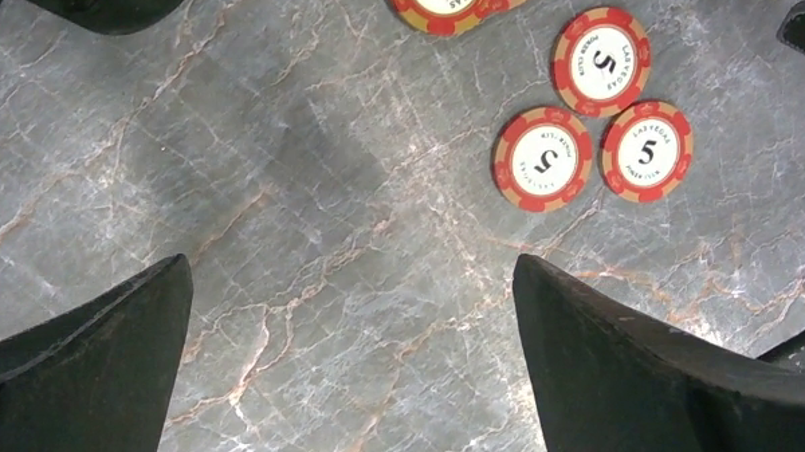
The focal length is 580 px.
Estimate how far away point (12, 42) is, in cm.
17.8
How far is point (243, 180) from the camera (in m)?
0.201
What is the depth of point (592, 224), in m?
0.231
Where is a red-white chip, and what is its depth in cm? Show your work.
Position in the image: (600, 62)
Endpoints: (602, 7), (602, 116)
Size in the image = 116 - 7 = 109 px
True size ≈ 3.9 cm
Depth = focal length × true size / size in the image = 580 × 3.9 / 109 = 20.8 cm
